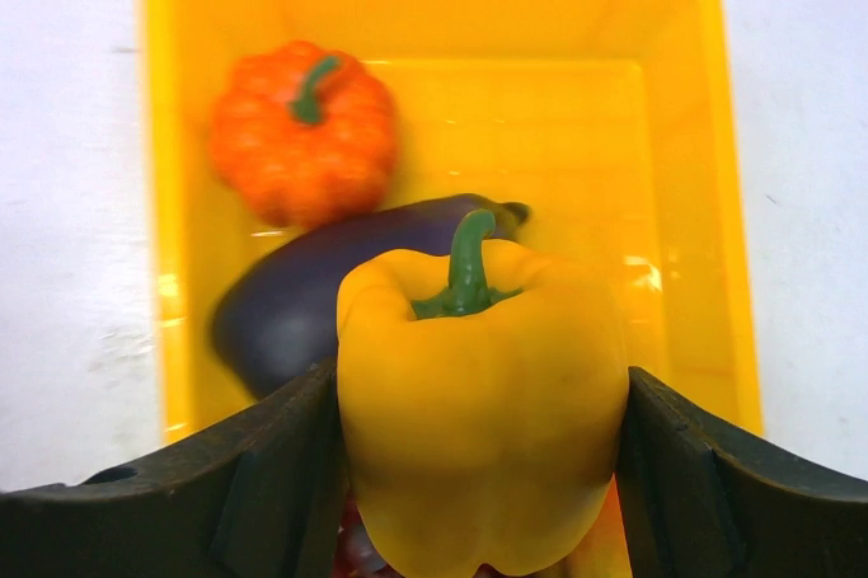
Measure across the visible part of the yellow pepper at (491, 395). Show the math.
Physical span ~ 6.0 cm
Endpoints: (341, 417), (626, 376)
Apparent span = sqrt((626 - 341)**2 + (417 - 376)**2) = 288 px
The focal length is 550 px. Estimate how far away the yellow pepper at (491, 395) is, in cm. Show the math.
Distance = focal length * physical span / apparent span = 550 * 6.0 / 288 = 11.5 cm
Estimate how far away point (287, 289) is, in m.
0.206
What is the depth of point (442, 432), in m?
0.105
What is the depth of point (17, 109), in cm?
25.9
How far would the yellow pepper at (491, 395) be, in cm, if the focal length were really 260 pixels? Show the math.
Distance = focal length * physical span / apparent span = 260 * 6.0 / 288 = 5.4 cm
